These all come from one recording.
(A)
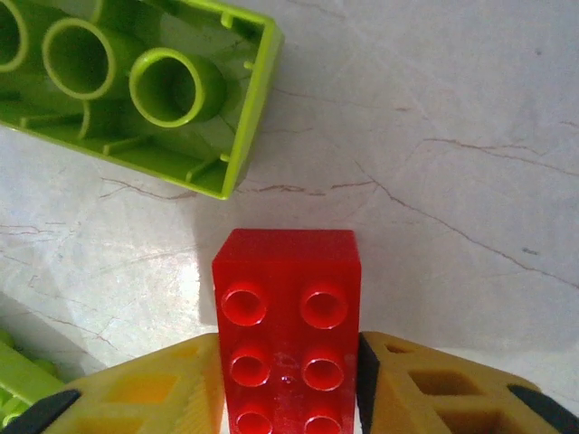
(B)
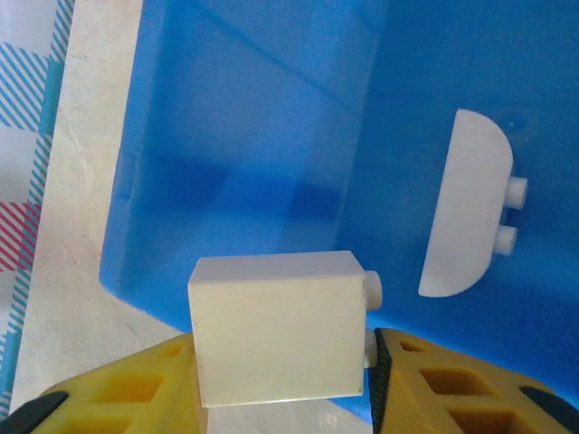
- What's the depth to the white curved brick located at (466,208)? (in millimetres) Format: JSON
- {"result_mm": 114}
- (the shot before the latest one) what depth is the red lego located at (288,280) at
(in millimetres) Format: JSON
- {"result_mm": 77}
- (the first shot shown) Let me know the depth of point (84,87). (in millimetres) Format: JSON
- {"result_mm": 69}
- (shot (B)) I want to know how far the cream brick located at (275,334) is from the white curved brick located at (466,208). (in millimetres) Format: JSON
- {"result_mm": 76}
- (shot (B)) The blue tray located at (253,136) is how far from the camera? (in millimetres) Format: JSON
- {"result_mm": 117}
